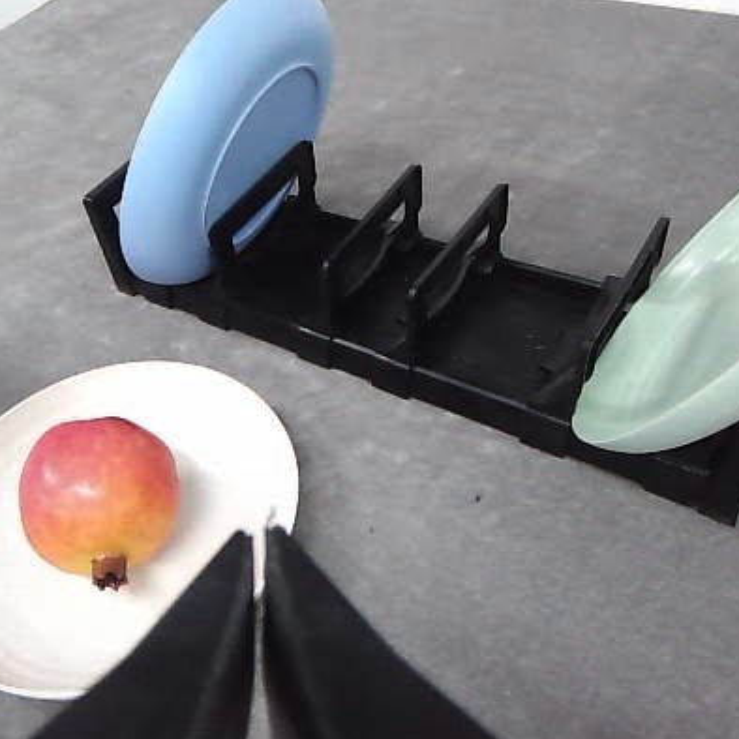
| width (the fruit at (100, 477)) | 3.0 inches |
